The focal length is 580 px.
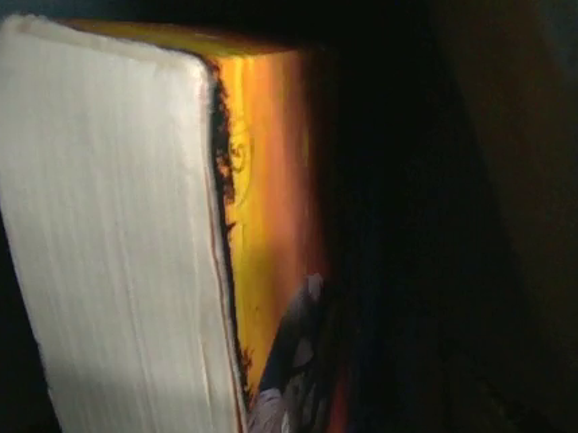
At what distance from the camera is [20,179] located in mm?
72

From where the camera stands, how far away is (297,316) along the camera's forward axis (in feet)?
0.33

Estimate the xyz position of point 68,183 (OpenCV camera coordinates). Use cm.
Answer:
(-2.6, -0.4, 7.1)

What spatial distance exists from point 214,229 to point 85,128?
0.059 ft

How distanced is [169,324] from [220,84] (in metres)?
0.03

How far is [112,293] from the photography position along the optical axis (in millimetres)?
74

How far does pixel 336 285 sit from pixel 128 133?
0.256 ft

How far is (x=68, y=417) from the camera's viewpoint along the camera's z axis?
3.12 inches

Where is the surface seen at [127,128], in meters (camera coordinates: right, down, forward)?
(-0.017, -0.010, 0.066)

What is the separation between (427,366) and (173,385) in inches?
3.55

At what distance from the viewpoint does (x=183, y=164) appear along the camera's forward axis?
2.58 inches

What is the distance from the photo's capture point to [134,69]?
6.4 centimetres

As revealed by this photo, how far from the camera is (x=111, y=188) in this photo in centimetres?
6.9

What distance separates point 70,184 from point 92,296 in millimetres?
14

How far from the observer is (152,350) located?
74mm

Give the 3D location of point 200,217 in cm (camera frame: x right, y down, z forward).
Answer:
(-1.0, 0.0, 6.7)

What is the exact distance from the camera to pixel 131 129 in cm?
6.6

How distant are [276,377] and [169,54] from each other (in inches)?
2.02
